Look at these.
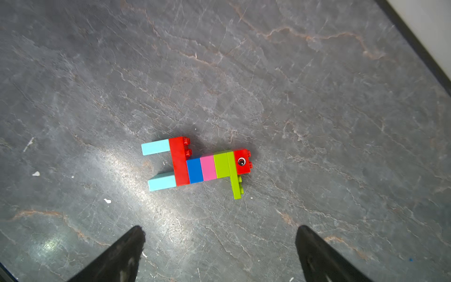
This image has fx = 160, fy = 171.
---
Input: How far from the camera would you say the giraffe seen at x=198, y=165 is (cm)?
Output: The depth of the giraffe seen at x=198, y=165 is 22.3 cm.
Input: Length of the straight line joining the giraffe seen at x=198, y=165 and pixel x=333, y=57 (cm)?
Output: Measured point to point, the giraffe seen at x=198, y=165 and pixel x=333, y=57 are 26.5 cm apart.
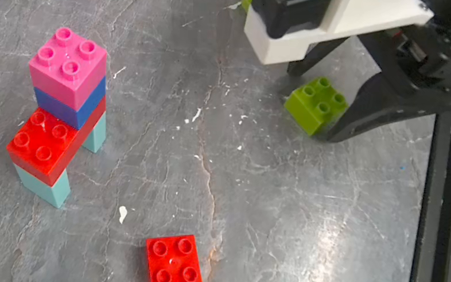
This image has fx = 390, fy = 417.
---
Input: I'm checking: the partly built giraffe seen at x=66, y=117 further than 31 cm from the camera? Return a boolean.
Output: false
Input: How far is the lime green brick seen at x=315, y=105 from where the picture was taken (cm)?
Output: The camera is separated from the lime green brick seen at x=315, y=105 by 32.7 cm.
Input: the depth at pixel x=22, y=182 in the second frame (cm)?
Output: The camera is separated from pixel x=22, y=182 in the second frame by 25.2 cm.
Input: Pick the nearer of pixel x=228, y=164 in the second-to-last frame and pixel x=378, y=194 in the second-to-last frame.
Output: In the depth comparison of pixel x=228, y=164 in the second-to-last frame and pixel x=378, y=194 in the second-to-last frame, the closer one is pixel x=228, y=164 in the second-to-last frame.
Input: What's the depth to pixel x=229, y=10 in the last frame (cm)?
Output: The depth of pixel x=229, y=10 in the last frame is 37.7 cm.
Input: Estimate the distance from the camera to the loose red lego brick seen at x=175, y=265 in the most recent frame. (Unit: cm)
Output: Measured from the camera, the loose red lego brick seen at x=175, y=265 in the most recent frame is 24.1 cm away.
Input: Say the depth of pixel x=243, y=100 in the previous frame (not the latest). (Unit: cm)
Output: Pixel x=243, y=100 in the previous frame (not the latest) appears at a camera distance of 25.1 cm.
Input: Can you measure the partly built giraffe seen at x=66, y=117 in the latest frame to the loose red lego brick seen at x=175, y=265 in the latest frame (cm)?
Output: From the partly built giraffe seen at x=66, y=117 in the latest frame to the loose red lego brick seen at x=175, y=265 in the latest frame it is 10.9 cm.
